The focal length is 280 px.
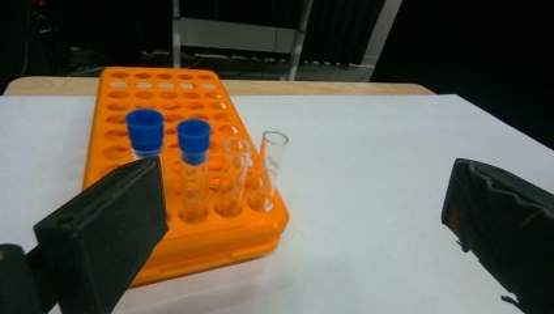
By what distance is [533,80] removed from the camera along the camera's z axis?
902 mm

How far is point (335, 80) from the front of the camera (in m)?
2.301

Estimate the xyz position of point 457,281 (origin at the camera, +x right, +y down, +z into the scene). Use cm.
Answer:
(15.2, 10.4, 23.6)

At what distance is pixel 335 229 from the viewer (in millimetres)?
254

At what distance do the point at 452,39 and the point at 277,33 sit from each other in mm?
982

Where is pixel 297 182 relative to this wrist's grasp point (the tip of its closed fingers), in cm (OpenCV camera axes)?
(1.1, 1.8, 18.1)

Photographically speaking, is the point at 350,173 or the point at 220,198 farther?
the point at 350,173

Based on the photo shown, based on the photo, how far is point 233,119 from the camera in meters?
0.276

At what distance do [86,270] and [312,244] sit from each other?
199 millimetres

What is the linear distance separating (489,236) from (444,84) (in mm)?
1351

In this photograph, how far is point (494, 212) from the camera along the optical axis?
0.069 metres

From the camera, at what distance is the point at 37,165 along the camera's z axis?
243 millimetres

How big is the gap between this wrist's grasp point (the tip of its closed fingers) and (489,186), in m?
0.061

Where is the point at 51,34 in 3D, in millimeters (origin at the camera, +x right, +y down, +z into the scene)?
(-1100, -599, 1373)

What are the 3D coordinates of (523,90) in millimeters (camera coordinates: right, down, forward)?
(814, -220, 931)

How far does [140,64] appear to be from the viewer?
151.4 centimetres

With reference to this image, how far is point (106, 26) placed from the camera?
1476 mm

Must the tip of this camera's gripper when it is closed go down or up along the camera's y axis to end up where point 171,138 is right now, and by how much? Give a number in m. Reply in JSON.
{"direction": "up", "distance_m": 0.024}

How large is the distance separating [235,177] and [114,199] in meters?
0.099

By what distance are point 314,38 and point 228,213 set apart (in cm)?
239.3

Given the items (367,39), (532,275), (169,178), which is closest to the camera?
(532,275)

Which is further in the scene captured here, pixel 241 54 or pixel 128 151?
pixel 241 54

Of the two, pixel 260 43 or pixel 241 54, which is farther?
pixel 241 54

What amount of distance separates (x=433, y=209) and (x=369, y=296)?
0.146m

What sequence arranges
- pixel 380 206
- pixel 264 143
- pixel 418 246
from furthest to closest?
pixel 380 206 → pixel 418 246 → pixel 264 143

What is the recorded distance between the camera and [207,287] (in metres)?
0.191

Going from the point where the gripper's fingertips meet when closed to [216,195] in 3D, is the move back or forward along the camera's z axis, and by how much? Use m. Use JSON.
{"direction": "forward", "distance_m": 0.079}
